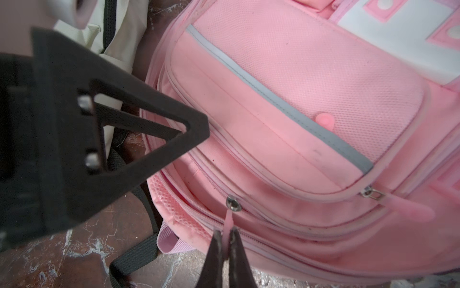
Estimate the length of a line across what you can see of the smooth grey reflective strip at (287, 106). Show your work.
Real size ≈ 20.0 cm
Endpoints: (186, 30), (370, 169)
Size in pixels = √((370 - 186)² + (169 - 30)²) = 231 px
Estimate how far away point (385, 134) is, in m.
0.111
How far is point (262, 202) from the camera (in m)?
0.120
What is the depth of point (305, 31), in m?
0.152
